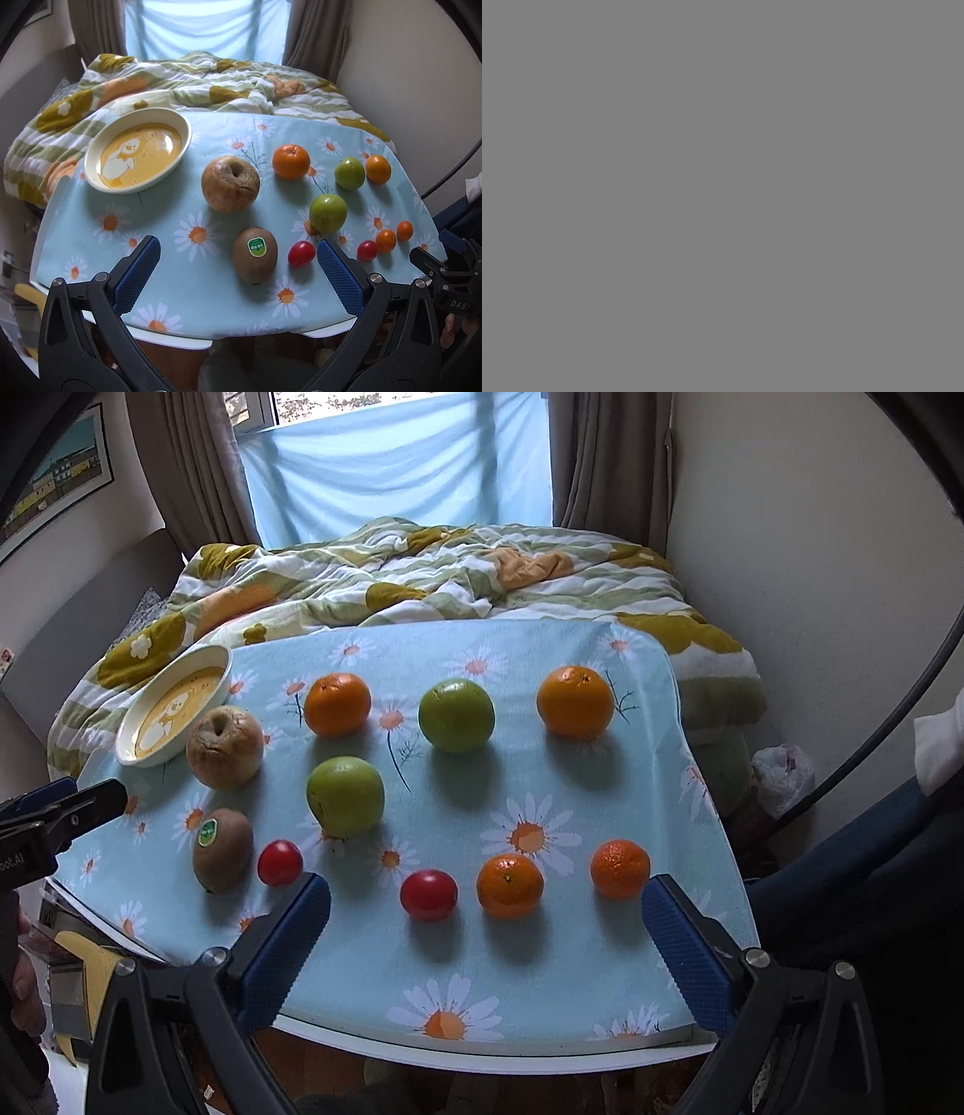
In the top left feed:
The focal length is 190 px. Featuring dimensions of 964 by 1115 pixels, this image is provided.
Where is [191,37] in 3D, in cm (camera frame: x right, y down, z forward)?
(-37.8, -115.3, 109.0)

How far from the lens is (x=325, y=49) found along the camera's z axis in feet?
3.409

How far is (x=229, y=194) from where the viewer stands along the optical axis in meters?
0.196

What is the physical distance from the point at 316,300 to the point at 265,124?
32.3 centimetres

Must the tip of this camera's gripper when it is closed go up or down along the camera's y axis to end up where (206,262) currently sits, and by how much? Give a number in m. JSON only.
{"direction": "down", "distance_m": 0.057}

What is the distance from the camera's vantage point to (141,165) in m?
0.269

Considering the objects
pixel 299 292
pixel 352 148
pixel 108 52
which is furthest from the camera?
pixel 108 52

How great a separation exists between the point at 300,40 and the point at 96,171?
1467 millimetres

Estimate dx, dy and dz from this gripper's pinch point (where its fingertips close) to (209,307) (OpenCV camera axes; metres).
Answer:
(-0.033, 0.101, 0.039)

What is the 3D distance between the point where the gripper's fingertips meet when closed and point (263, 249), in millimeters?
67

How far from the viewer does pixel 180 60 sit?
0.985 metres

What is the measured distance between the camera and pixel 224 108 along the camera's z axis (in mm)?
568

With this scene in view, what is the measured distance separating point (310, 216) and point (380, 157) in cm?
21.1

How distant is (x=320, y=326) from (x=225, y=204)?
190 millimetres

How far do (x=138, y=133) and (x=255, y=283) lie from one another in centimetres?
32.8

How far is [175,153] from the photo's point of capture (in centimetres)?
28.6

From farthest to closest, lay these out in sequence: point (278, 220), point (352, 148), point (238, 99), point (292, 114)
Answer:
point (292, 114), point (238, 99), point (352, 148), point (278, 220)

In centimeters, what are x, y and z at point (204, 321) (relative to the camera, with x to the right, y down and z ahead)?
(-3.7, 14.9, 15.8)

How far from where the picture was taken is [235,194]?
0.647 ft

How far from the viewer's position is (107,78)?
702 mm

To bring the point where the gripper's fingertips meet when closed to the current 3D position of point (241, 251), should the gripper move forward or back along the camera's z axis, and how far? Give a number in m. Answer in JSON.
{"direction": "forward", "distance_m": 0.054}

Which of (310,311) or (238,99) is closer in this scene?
(310,311)

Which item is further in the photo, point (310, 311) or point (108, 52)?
point (108, 52)

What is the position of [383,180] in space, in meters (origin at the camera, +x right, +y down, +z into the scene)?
(0.274, -0.008, 0.275)

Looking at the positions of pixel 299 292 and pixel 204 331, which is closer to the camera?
pixel 204 331

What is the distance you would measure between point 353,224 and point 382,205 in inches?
3.77

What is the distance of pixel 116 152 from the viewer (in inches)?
11.10
